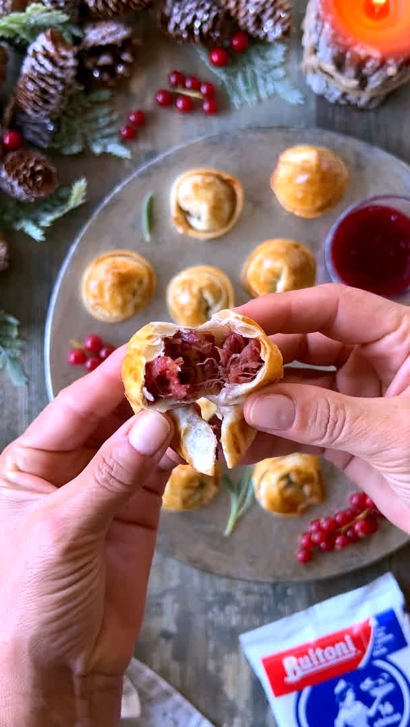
the evergreen sprig at 256,75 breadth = 1.7 inches
the baked pastry ball at 309,180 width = 2.0 inches
the pine cone at 46,76 est. width = 1.4 inches
true distance the pine cone at 46,76 to the evergreen sprig at 256,75 = 5.6 inches
lens-to-evergreen sprig at 256,75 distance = 27.5 inches
